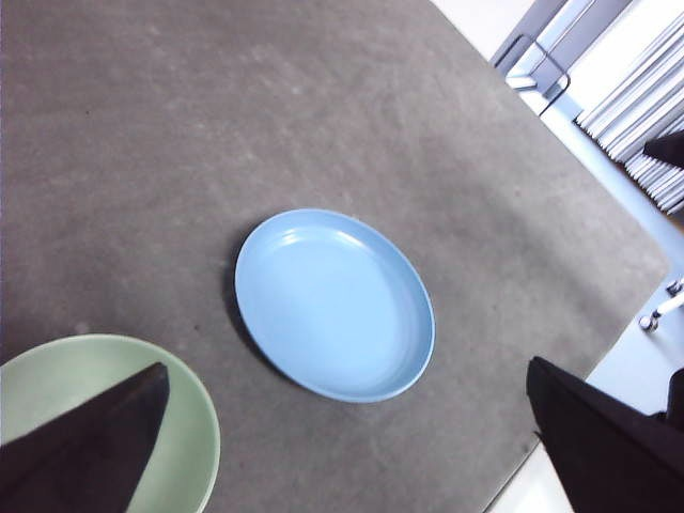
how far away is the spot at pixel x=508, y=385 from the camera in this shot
approximately 51.2 centimetres

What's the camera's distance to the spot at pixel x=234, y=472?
approximately 34.1 centimetres

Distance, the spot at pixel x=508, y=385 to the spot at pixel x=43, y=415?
approximately 41.5 centimetres

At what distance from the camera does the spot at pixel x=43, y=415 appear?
approximately 29.7 centimetres

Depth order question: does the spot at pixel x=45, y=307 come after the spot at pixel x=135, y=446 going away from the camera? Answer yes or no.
yes

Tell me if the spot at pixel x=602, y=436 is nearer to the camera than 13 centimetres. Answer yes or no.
yes

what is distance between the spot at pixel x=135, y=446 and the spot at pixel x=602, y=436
approximately 9.5 centimetres

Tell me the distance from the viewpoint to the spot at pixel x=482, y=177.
approximately 73.5 centimetres

